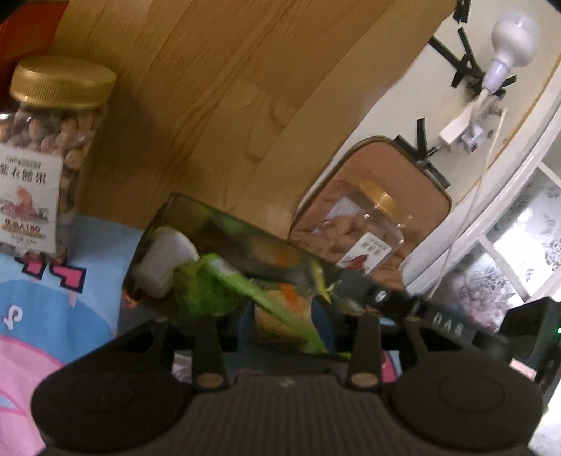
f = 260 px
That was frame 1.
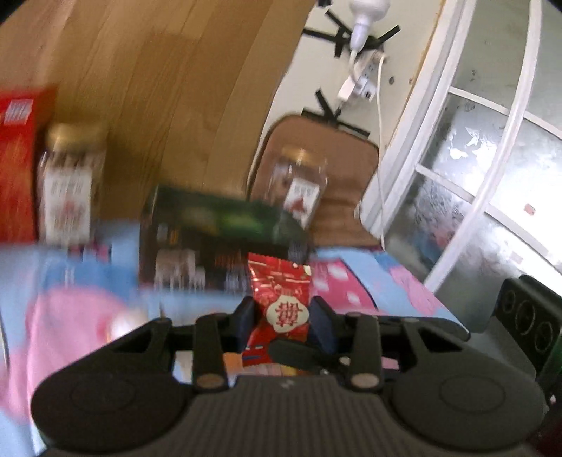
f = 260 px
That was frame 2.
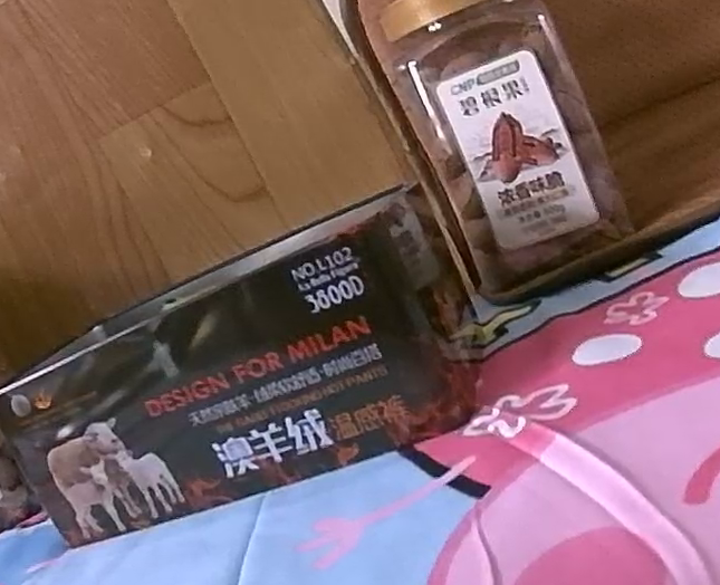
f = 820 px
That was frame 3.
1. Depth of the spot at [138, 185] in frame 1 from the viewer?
27.2 cm
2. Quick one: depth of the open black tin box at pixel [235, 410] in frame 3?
32.1 cm
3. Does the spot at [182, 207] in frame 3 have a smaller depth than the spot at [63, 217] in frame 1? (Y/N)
N
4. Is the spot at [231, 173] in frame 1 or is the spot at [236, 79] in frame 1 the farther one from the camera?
the spot at [231, 173] in frame 1
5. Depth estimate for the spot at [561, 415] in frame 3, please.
27.8 cm
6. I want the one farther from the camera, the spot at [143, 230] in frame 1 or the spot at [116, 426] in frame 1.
the spot at [143, 230] in frame 1
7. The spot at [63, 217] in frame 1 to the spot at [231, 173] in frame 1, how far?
21.7 cm
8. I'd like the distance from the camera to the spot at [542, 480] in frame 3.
24.4 cm
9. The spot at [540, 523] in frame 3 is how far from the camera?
22.2 cm
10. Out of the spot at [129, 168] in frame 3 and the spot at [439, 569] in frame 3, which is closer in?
the spot at [439, 569] in frame 3
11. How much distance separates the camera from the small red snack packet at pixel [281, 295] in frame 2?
14.6 cm
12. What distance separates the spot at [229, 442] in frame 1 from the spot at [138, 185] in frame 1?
30.5 cm
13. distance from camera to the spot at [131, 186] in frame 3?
54.4 cm
